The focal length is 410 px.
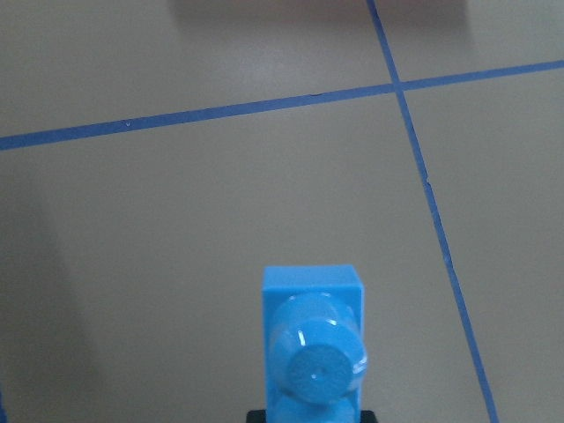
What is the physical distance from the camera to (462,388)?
398mm

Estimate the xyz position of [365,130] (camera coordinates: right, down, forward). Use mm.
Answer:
(82, -83, 408)

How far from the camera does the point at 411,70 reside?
1.442ft

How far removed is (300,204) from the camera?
0.374 m

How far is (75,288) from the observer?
0.305m

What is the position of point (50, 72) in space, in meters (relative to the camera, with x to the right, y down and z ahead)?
(-0.183, -0.112, 0.323)

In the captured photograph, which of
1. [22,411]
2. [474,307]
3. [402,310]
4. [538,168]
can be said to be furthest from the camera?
[538,168]

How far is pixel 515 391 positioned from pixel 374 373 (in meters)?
0.167

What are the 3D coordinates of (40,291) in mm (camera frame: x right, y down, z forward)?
(-176, 56, 298)

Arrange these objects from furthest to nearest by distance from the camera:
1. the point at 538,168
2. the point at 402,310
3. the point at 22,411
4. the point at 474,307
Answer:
1. the point at 538,168
2. the point at 474,307
3. the point at 402,310
4. the point at 22,411

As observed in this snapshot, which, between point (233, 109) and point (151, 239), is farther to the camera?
point (233, 109)

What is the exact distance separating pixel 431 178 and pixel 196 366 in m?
0.290

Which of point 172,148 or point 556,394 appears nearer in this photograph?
point 172,148

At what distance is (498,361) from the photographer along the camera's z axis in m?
0.416

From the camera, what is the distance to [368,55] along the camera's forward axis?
0.425m

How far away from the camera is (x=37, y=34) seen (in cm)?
32.5

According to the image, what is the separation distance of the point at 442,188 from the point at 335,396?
1.142 feet

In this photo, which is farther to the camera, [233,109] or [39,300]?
[233,109]

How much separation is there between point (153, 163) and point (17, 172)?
0.323 ft

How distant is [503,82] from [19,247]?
519 mm

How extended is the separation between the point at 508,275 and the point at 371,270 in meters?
0.166

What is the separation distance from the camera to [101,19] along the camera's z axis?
0.343 meters

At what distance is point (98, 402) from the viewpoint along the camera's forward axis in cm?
29.8
